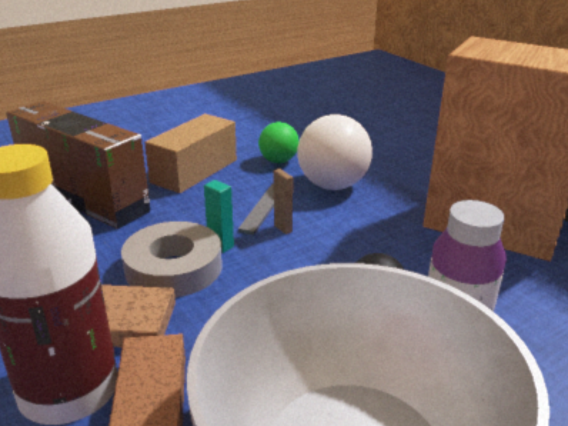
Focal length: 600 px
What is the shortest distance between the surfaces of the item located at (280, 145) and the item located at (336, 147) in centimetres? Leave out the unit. 2.0
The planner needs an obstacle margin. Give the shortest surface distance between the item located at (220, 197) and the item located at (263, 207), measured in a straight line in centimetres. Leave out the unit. 1.8
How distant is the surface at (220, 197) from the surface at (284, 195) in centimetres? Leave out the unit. 5.6
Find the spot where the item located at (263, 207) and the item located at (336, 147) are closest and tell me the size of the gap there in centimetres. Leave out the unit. 2.0
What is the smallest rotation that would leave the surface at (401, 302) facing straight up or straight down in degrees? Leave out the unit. 79
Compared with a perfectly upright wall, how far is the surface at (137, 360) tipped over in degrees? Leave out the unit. 90
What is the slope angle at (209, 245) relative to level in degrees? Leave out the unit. 0
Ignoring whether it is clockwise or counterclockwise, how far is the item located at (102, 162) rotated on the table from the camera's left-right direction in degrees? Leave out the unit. 36
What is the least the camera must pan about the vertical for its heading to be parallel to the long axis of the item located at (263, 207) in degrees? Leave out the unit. 18
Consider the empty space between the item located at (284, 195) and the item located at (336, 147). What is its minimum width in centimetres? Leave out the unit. 5.1
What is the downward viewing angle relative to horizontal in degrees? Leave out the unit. 30
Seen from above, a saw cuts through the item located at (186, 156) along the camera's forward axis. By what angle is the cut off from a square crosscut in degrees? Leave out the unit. 57
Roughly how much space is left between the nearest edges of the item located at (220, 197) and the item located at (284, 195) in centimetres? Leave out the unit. 4.3
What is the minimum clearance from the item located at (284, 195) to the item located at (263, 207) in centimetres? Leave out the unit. 1.0
